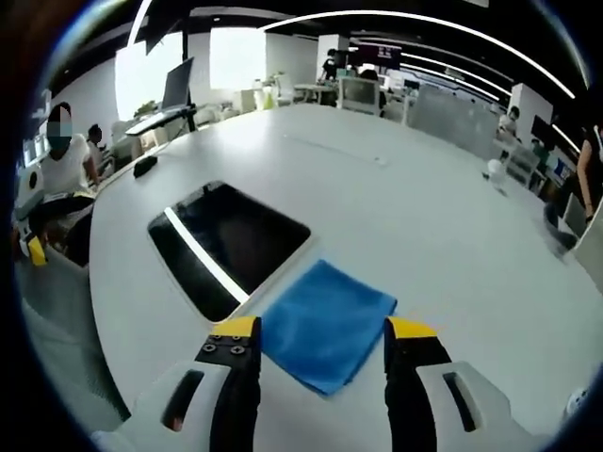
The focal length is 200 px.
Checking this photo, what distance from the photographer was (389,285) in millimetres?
193

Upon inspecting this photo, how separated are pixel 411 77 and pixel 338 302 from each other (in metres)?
6.68

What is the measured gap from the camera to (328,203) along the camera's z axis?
290 millimetres

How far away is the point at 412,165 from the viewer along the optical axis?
0.42 m

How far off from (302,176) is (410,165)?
0.27 meters

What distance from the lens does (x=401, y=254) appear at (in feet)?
0.74

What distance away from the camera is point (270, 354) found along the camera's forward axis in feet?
0.45

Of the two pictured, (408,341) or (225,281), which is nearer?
(408,341)

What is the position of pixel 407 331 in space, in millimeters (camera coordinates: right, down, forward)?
(49, 53, 86)

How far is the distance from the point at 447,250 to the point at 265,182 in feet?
1.00

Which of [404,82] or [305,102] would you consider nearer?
[305,102]

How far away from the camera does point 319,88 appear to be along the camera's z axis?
301.0 centimetres

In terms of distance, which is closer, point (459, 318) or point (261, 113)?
point (459, 318)

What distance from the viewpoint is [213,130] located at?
0.62m

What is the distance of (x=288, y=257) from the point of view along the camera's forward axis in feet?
0.69

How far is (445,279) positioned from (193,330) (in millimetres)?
279

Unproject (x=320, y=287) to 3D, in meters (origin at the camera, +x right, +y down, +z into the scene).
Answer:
(0.006, 0.053, 0.180)

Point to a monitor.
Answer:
(181, 81)
